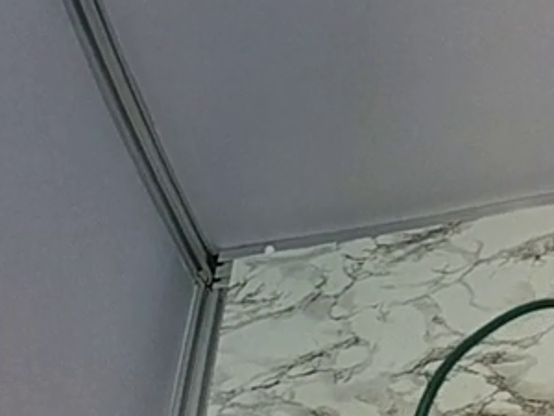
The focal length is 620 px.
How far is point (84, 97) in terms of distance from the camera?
0.638 metres

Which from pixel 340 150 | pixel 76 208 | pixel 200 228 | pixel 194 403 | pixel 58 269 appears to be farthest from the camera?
pixel 200 228

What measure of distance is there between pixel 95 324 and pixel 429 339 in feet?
1.107

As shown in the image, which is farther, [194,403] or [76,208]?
[194,403]

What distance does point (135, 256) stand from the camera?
0.705 metres

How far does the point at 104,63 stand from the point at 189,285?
31.7cm

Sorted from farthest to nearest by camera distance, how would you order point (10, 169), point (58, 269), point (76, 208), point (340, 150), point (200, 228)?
point (200, 228), point (340, 150), point (76, 208), point (58, 269), point (10, 169)

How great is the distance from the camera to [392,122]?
689 millimetres

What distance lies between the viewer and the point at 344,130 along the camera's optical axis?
0.700 m

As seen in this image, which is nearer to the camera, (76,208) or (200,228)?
(76,208)

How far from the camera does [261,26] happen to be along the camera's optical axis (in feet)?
2.063

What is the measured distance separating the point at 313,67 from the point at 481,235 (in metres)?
0.280

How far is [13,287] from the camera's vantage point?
0.489 m

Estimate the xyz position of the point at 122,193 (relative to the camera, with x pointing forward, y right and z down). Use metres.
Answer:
(0.699, -0.176, -0.015)

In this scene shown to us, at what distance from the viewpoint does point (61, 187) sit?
0.581 meters

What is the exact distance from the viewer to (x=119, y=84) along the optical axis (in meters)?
0.673

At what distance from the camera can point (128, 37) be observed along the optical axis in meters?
0.650

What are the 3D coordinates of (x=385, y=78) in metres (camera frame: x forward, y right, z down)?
(0.653, 0.115, -0.139)

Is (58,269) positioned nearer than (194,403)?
Yes

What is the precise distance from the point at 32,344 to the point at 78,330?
7.1 cm

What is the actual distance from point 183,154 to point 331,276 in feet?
0.746

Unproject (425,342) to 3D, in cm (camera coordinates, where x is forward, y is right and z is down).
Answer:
(61.8, 14.9, 14.0)

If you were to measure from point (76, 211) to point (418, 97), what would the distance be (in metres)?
0.381
